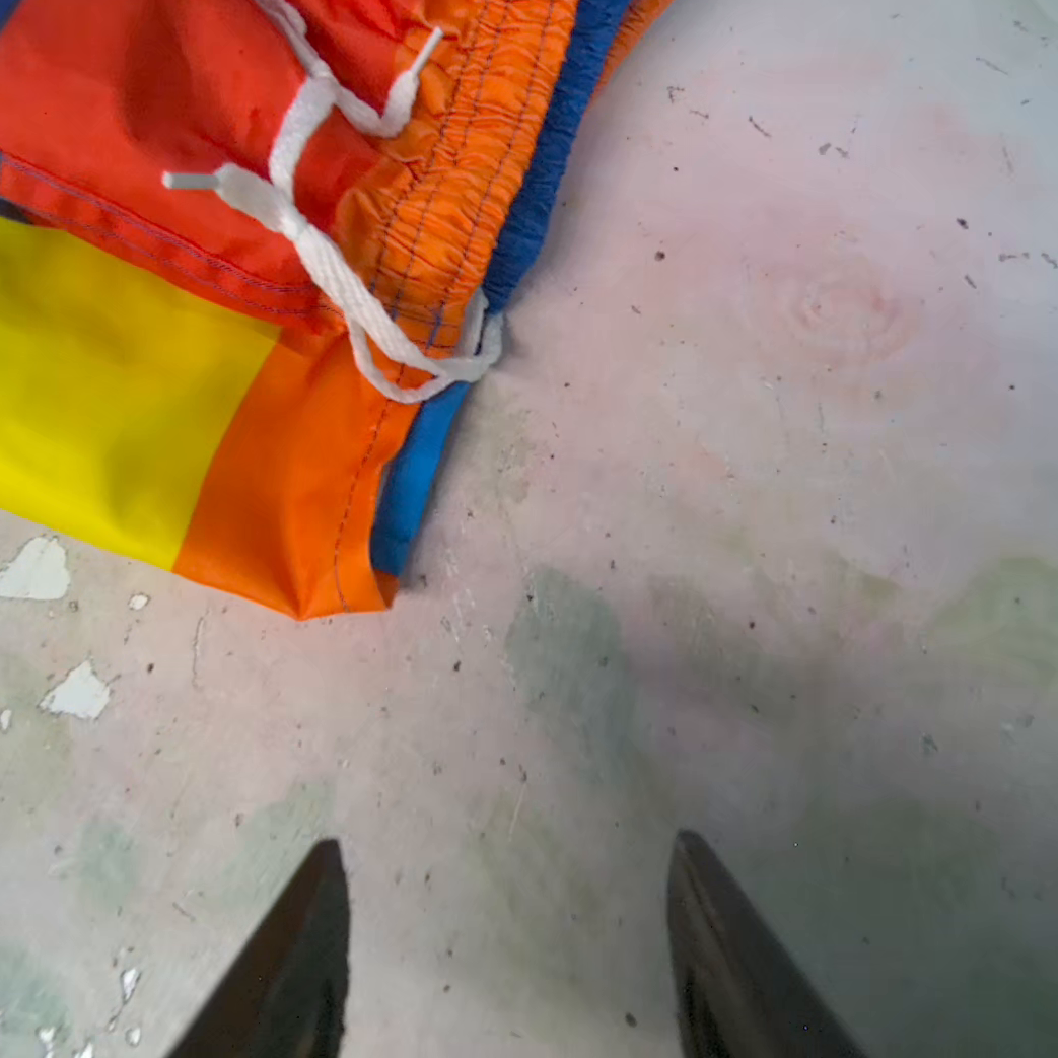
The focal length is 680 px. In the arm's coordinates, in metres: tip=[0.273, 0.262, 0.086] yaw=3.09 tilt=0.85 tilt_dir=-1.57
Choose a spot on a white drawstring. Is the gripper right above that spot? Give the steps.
White drawstring: at (254, 195)
Where the gripper would land: (509, 826)
Error right in the picture ~ -0.054 m
Error up in the picture ~ 0.126 m
Picture right, in the arm's axes = (cos(yaw), sin(yaw)) = (cos(3.09), sin(3.09)) = (-0.999, 0.052)
Picture up, in the arm's axes = (-sin(yaw), cos(yaw)) = (-0.052, -0.999)
Move = error right * picture right + error up * picture up = -0.054 * (-0.999, 0.052) + 0.126 * (-0.052, -0.999) = (0.047, -0.129) m
Target = tip + move = (0.273, 0.262) + (0.047, -0.129) = (0.320, 0.133) m
Distance to move = sqrt(0.047**2 + (-0.129)**2) = 0.137 m
Lined up (within 0.02 m)? 0.137 >= 0.02, so no
